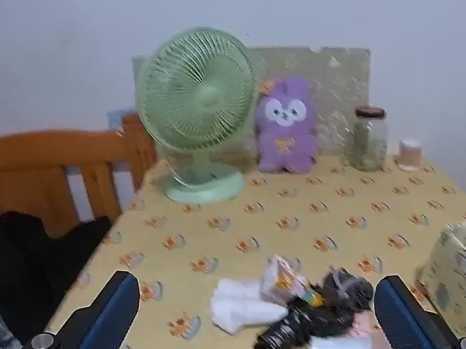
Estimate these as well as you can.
1. Imagine the robot picked up the purple plush rabbit and placed it at the green fan. Would it have moved the object closer to the camera or farther from the camera?
Closer
2. Is the purple plush rabbit less than 6 cm wide from edge to edge? True or false?
False
3. Which way along the image's horizontal axis does the purple plush rabbit need to go to meet the green fan? Reply with left or right.
Left
